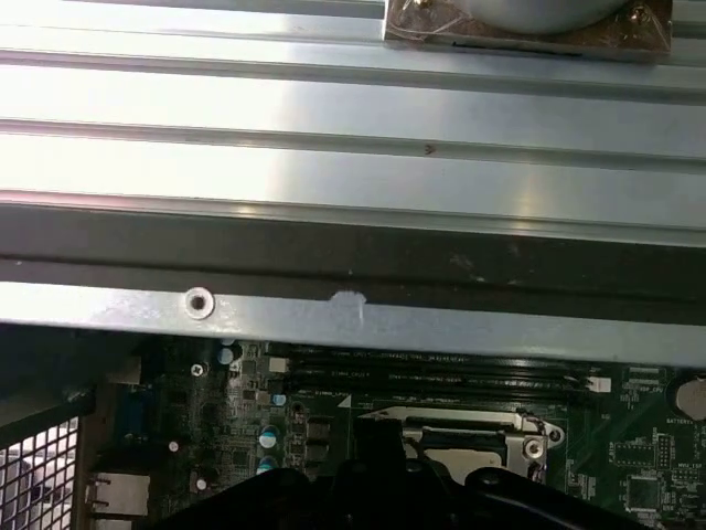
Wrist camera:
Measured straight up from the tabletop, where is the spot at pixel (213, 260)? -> 6.8 inches
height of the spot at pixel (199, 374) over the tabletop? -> 0.9 inches
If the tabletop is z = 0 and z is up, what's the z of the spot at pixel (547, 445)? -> 1.0 inches
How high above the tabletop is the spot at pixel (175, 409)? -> 0.9 inches
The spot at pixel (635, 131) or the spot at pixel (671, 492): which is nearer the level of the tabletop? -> The spot at pixel (635, 131)
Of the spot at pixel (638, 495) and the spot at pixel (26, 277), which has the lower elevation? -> The spot at pixel (638, 495)
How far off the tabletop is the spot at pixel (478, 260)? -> 6.8 inches
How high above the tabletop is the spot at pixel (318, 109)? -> 0.0 inches
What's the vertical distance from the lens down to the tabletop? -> 9.4 inches
